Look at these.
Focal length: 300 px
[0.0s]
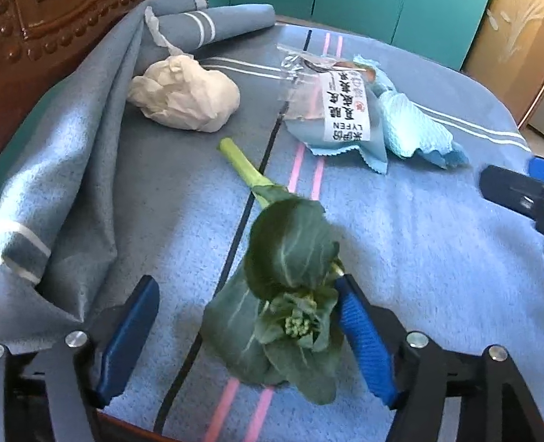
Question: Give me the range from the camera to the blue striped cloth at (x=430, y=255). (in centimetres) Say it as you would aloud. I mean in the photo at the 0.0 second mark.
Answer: Sixteen centimetres.

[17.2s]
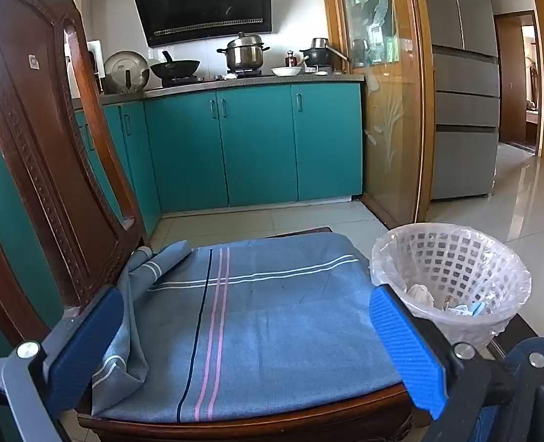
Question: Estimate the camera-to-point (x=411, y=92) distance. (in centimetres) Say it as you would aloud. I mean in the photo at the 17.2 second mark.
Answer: One hundred twelve centimetres.

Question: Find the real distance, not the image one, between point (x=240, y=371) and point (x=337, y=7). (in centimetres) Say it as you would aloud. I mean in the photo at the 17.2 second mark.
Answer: Two hundred twenty centimetres.

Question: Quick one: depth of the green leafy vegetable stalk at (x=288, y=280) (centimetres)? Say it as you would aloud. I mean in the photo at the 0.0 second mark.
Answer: Eleven centimetres.

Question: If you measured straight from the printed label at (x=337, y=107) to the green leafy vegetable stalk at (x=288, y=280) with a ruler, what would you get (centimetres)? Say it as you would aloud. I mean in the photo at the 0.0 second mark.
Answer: Eleven centimetres.

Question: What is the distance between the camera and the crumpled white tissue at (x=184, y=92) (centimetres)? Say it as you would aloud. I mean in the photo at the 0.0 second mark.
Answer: Seventeen centimetres.

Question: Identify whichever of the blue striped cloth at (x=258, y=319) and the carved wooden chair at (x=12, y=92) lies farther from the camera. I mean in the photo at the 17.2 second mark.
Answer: The blue striped cloth.

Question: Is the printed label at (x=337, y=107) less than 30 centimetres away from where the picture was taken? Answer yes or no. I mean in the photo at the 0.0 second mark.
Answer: Yes.

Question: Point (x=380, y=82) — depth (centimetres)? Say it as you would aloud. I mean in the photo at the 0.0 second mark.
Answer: Twenty centimetres.

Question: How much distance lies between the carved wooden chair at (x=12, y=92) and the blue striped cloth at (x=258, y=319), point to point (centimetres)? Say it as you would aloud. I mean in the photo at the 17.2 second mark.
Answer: Forty-four centimetres.

